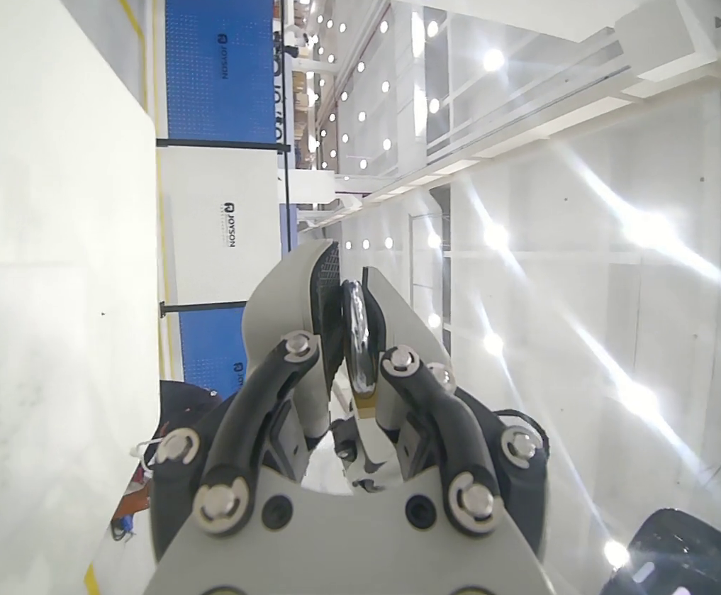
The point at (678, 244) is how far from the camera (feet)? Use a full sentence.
The point at (678, 244) sits 11.9ft from the camera.

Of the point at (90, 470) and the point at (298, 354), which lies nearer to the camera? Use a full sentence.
Looking at the point at (90, 470) and the point at (298, 354), what sits nearer the lens is the point at (298, 354).

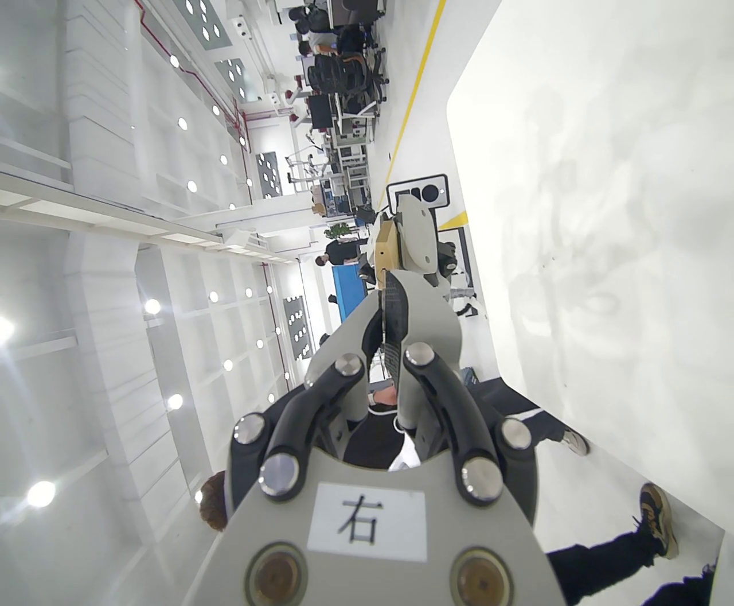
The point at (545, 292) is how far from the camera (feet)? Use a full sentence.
The point at (545, 292) sits 1.3ft from the camera.

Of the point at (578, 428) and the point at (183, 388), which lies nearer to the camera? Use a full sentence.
Looking at the point at (578, 428) and the point at (183, 388), what sits nearer the lens is the point at (578, 428).

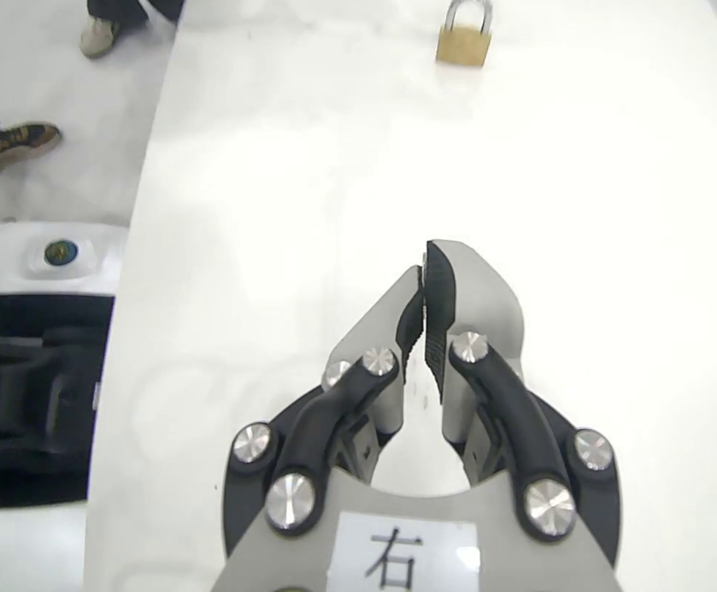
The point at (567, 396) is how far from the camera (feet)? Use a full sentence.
The point at (567, 396) sits 0.7ft from the camera.

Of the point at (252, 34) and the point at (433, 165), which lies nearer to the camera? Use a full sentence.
Looking at the point at (252, 34) and the point at (433, 165), what sits nearer the lens is the point at (433, 165).

